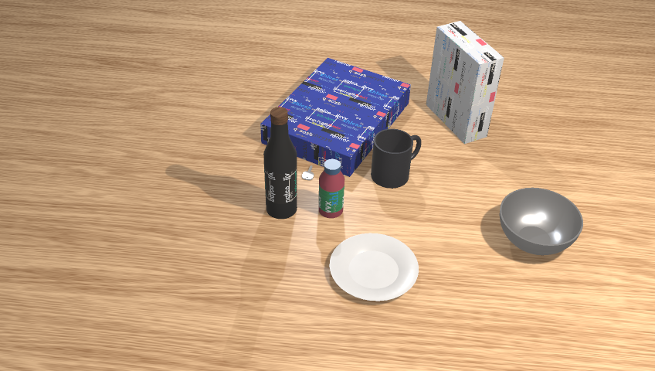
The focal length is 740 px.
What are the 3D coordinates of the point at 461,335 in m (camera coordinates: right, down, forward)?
(0.221, 0.246, 1.227)

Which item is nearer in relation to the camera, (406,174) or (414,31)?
(406,174)

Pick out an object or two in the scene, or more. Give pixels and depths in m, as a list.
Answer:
- plate (374, 267): 1.326 m
- box (463, 81): 1.522 m
- mug (390, 163): 1.440 m

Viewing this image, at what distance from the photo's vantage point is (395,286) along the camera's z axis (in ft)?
4.222

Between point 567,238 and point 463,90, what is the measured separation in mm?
374

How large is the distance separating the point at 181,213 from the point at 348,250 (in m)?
0.330

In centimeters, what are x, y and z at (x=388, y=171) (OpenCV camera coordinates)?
(11.9, -2.8, 145.4)

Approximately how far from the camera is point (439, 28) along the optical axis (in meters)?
1.547

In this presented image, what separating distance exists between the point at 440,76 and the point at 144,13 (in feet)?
2.758

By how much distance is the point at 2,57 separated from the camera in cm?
179.3

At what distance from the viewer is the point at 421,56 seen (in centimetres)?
183.8

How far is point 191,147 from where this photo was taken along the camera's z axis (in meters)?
1.563

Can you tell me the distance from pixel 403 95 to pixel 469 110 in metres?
0.167

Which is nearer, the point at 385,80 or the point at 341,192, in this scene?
the point at 341,192

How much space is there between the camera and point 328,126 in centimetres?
153.9

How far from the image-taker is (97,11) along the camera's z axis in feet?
6.440

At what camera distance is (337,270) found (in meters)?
1.308

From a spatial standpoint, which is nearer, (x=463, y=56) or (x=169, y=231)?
(x=169, y=231)
